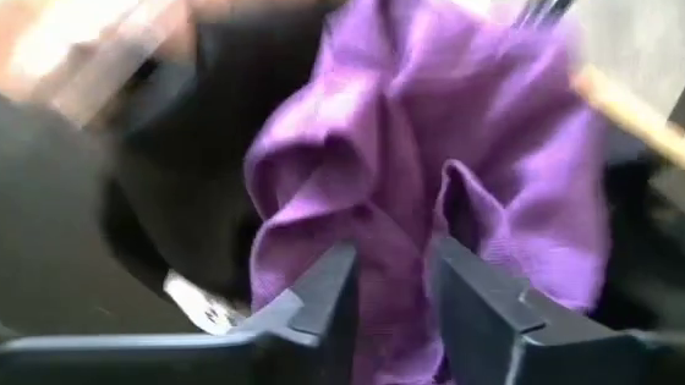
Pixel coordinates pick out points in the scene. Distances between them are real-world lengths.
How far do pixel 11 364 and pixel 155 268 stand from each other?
17.9 centimetres

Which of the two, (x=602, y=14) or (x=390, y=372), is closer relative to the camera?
(x=390, y=372)

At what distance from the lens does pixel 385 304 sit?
0.398ft

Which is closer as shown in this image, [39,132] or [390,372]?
[390,372]

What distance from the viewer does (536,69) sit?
13.1 cm

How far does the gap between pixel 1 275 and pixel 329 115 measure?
0.656 ft

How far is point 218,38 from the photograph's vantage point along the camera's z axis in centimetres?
15.8

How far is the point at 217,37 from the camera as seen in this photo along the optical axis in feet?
0.517

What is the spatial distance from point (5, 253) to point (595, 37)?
1387mm

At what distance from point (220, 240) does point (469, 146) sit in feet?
0.357

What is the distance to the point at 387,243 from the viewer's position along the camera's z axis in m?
0.121

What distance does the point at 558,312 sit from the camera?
0.064 meters

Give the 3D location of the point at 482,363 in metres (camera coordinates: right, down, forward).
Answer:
(0.025, 0.031, 0.070)

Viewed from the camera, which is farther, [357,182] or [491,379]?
[357,182]

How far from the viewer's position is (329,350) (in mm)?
62

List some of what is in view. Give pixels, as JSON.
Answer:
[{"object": "purple towel", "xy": [453, 174]}]

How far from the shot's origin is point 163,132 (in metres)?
0.160

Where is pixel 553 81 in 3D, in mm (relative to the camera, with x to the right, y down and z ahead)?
(72, -38, 132)
